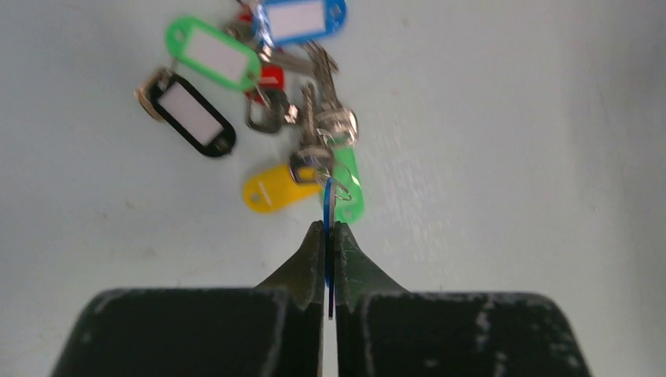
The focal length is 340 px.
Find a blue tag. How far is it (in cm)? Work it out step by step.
Location: (292, 21)
Opposite edges: (254, 23), (343, 23)
Size in pixels = 343 - 254 = 89 px
True size ≈ 4.6 cm
Distance = focal length * true size / size in pixels = 340 * 4.6 / 89 = 17.6 cm
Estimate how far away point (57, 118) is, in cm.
16.0
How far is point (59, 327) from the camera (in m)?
0.178
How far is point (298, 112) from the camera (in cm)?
17.8
